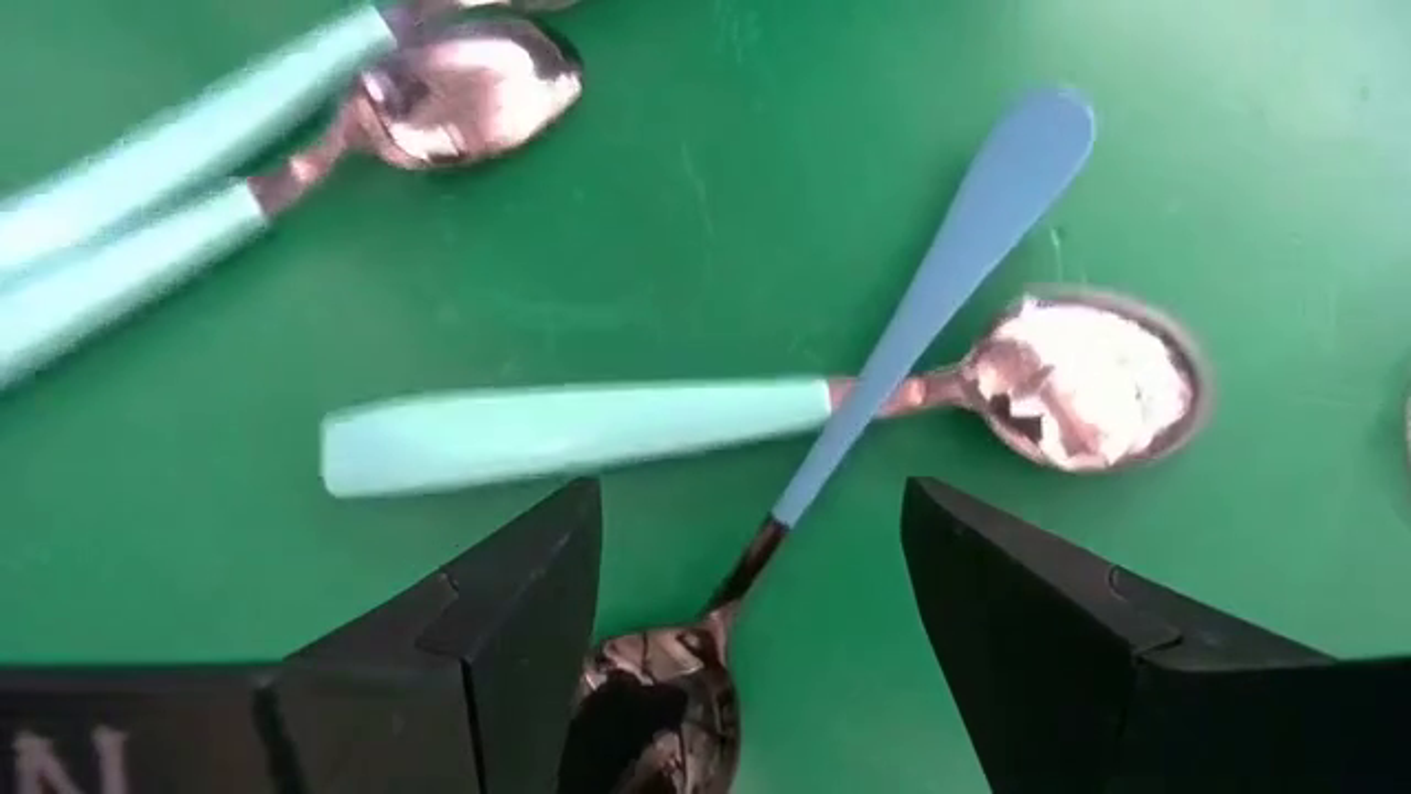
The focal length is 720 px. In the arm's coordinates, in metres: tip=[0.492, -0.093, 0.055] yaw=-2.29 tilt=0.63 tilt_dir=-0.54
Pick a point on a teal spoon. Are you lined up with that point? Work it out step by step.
Teal spoon: pixel (728, 420)
Going straight down, the gripper lands at: (776, 529)
Error right in the picture ≈ -0.009 m
Error up in the picture ≈ 0.023 m
Picture right, in the arm's axes = (cos(yaw), sin(yaw)) = (cos(-2.29), sin(-2.29)) = (-0.659, -0.752)
Picture up, in the arm's axes = (-sin(yaw), cos(yaw)) = (0.752, -0.659)
Move = error right × picture right + error up × picture up = -0.009 × (-0.659, -0.752) + 0.023 × (0.752, -0.659) = (0.023, -0.008) m
New position = tip + move = (0.492, -0.093) + (0.023, -0.008) = (0.515, -0.101) m
Distance to move = √(0.023² + (-0.008)²) = 0.024 m
Lined up (within 0.02 m)? 0.024 ≥ 0.02, so no
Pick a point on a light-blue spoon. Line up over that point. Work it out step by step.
Light-blue spoon: pixel (927, 290)
Going straight down, the gripper lands at: (776, 529)
Error right in the picture ≈ 0.033 m
Error up in the picture ≈ 0.050 m
Picture right, in the arm's axes = (cos(yaw), sin(yaw)) = (cos(-2.29), sin(-2.29)) = (-0.659, -0.752)
Picture up, in the arm's axes = (-sin(yaw), cos(yaw)) = (0.752, -0.659)
Move = error right × picture right + error up × picture up = 0.033 × (-0.659, -0.752) + 0.050 × (0.752, -0.659) = (0.016, -0.058) m
New position = tip + move = (0.492, -0.093) + (0.016, -0.058) = (0.508, -0.151) m
Distance to move = √(0.016² + (-0.058)²) = 0.060 m
Lined up before moving (within 0.02 m)? 0.060 ≥ 0.02, so no
